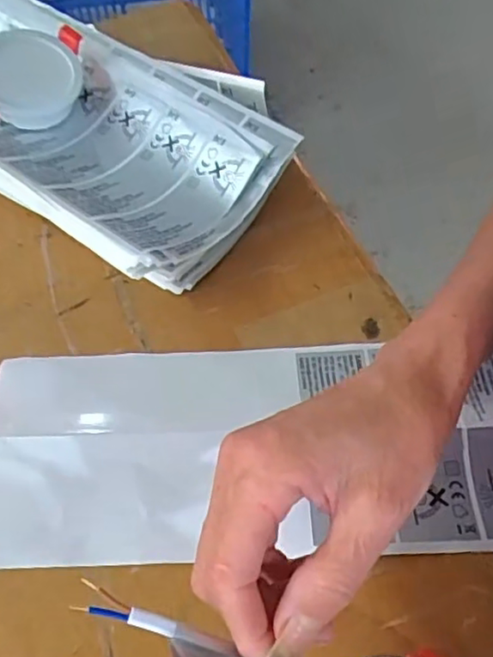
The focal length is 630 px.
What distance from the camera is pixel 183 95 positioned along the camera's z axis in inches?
17.60

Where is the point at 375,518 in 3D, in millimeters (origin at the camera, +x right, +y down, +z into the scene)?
(43, 63, 205)

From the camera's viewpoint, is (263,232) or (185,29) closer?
(263,232)

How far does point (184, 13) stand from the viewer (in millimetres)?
577

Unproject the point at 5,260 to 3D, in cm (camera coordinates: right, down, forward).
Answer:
(-15.8, -4.4, 41.8)

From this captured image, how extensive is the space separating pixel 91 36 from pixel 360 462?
0.41m

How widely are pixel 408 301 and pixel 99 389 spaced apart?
1.16m

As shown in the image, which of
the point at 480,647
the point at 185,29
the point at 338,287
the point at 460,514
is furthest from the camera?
the point at 185,29

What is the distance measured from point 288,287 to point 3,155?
205 millimetres

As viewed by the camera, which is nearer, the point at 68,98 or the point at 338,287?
the point at 338,287

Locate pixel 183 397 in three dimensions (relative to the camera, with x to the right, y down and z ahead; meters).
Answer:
(-0.034, 0.038, 0.343)

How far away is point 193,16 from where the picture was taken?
57.9 cm

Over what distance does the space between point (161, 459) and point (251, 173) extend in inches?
7.64

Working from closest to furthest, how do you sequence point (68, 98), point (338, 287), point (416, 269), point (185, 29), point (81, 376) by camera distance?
point (81, 376)
point (338, 287)
point (68, 98)
point (185, 29)
point (416, 269)

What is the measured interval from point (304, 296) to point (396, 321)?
0.190ft

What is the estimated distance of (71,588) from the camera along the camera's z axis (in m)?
0.29

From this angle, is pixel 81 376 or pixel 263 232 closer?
pixel 81 376

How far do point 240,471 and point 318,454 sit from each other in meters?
0.03

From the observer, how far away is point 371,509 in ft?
0.67

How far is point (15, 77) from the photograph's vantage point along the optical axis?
44.9 centimetres

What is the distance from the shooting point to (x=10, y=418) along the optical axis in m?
0.33

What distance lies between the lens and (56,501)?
31.1cm

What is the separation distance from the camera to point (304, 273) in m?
0.41
